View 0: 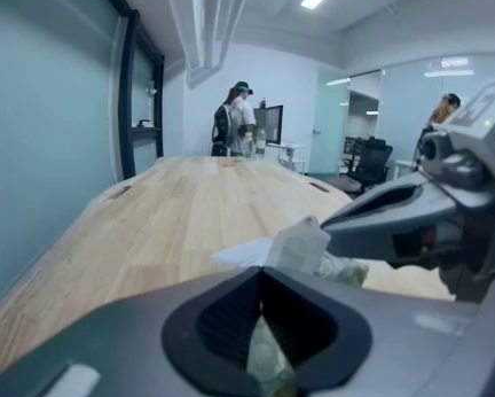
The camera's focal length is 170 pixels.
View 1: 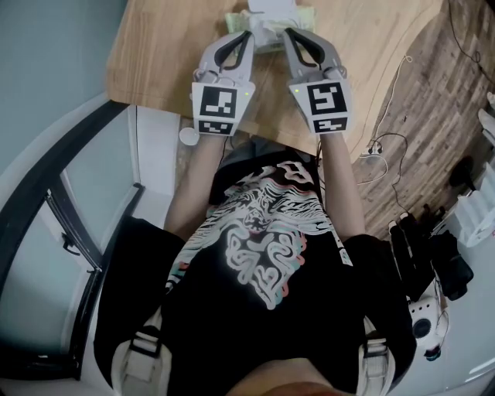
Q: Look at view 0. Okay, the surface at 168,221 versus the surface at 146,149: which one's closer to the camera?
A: the surface at 168,221
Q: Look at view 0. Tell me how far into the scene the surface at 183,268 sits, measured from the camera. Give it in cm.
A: around 23.5 centimeters
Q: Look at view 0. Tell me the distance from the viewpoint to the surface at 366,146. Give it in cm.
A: around 248.1 centimeters
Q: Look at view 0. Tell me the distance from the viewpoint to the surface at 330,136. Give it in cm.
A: around 340.7 centimeters
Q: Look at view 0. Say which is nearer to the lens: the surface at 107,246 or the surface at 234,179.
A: the surface at 107,246
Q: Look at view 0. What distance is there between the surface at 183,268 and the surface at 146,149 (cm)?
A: around 181.2 centimeters
